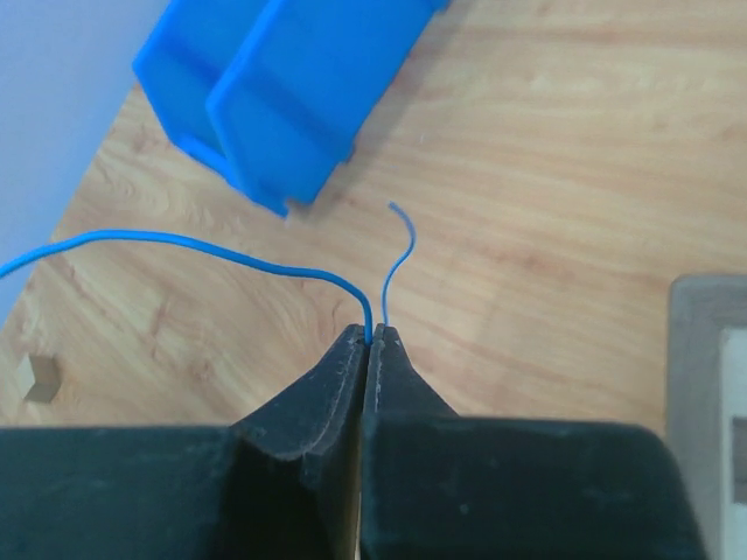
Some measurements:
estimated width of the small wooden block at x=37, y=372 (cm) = 4.4
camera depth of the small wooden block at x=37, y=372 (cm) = 50.8
